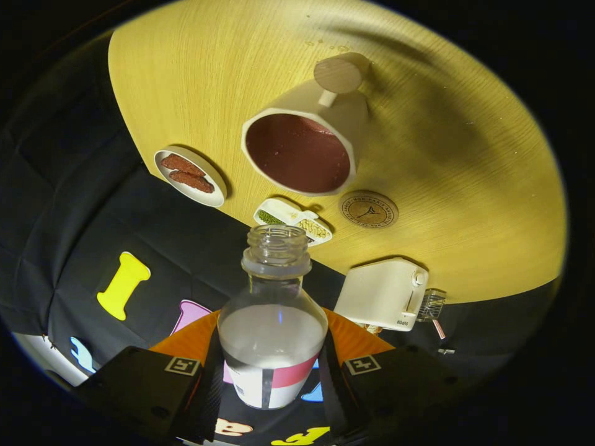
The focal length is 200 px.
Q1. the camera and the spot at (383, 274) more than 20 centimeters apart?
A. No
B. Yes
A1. B

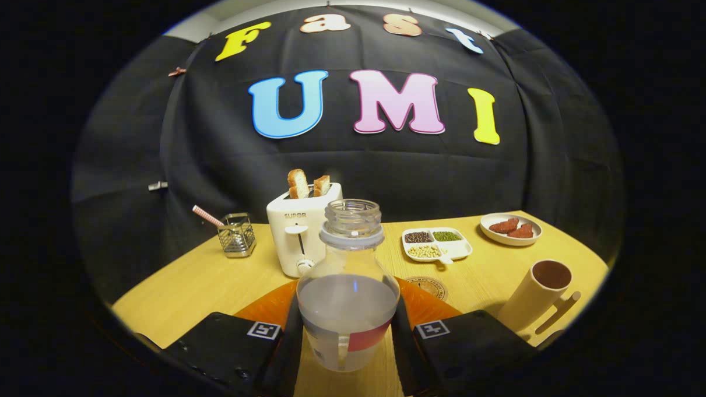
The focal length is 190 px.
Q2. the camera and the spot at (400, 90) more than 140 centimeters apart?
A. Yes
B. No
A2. B

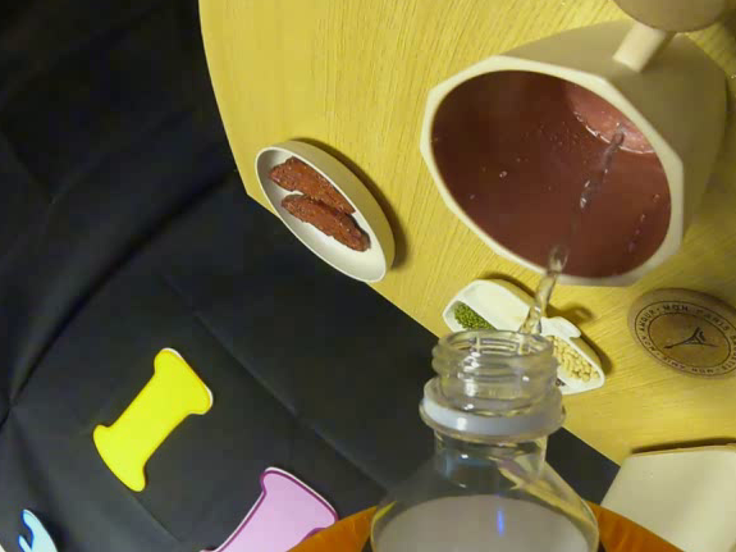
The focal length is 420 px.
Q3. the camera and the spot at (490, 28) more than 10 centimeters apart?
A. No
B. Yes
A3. B

